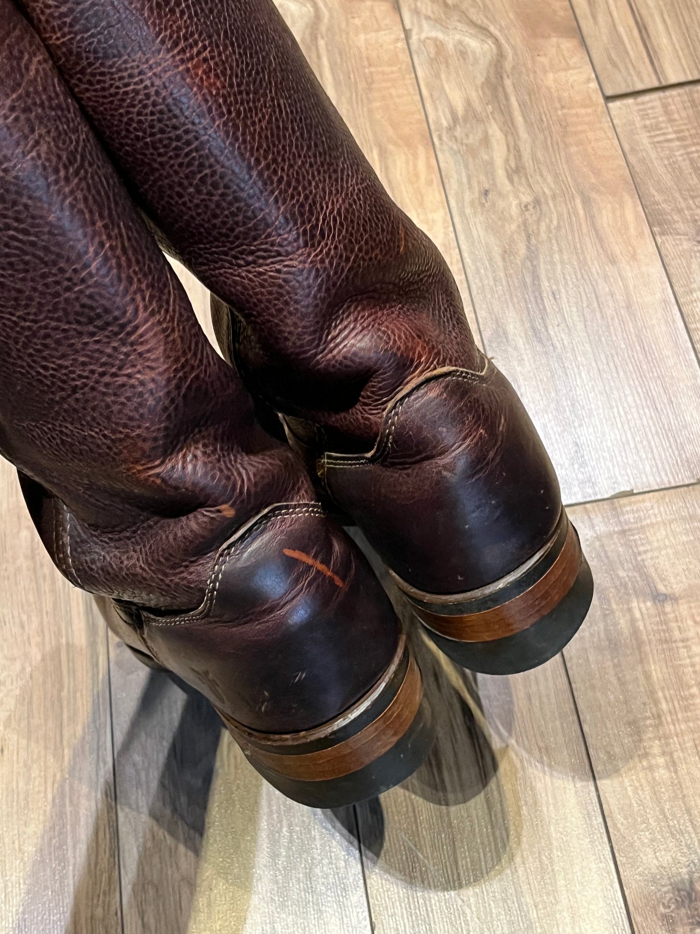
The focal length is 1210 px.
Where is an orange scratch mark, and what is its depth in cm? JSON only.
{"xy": [314, 565], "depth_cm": 45.9}
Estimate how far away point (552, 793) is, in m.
0.566
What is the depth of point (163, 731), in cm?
60.2
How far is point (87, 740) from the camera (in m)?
0.604
